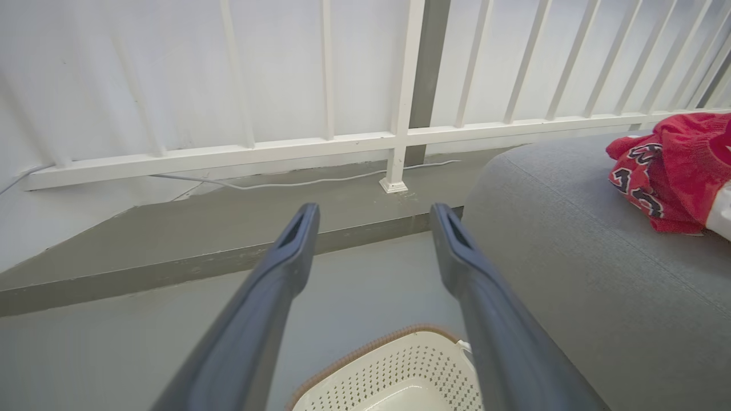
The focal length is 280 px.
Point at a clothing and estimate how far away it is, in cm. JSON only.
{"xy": [669, 171], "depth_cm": 33.3}
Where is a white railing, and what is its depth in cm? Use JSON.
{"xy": [393, 136], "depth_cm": 78.2}
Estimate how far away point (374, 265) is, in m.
0.72
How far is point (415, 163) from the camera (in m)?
1.07
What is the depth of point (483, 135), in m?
0.89
